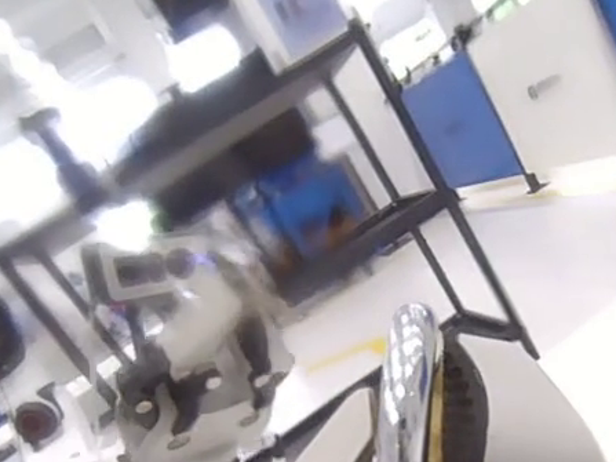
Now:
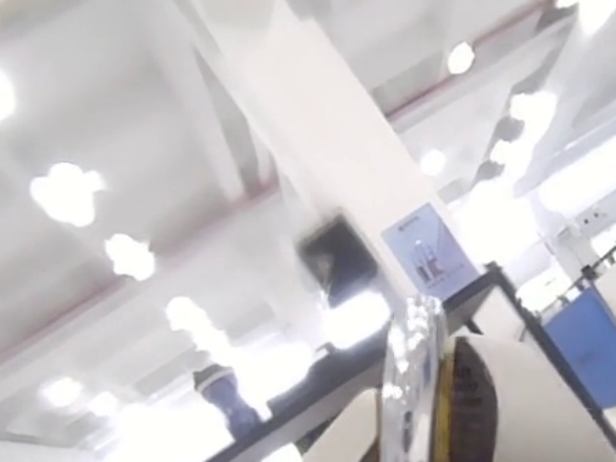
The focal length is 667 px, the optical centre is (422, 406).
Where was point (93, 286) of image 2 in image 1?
out of view
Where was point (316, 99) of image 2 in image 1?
out of view
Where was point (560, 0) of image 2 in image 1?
out of view
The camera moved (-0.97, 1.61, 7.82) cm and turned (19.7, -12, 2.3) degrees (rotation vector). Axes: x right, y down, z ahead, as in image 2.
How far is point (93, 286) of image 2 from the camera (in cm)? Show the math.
Match in image 1: out of view, so can't triangulate
Depth by eye: about 507.1 cm
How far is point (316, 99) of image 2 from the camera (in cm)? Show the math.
Match in image 1: out of view, so can't triangulate
Depth by eye: about 318.4 cm
